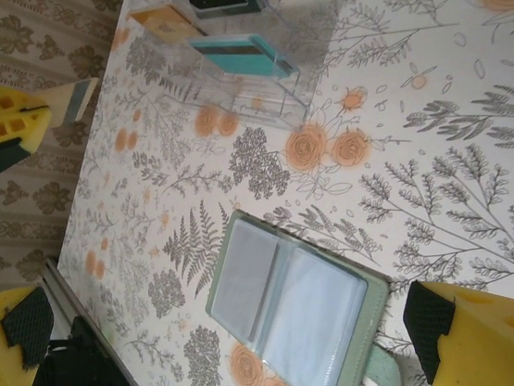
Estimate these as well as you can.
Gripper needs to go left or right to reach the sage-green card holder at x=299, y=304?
right
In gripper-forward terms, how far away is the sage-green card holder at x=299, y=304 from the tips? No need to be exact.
13 cm
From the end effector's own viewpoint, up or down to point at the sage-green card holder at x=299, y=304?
down
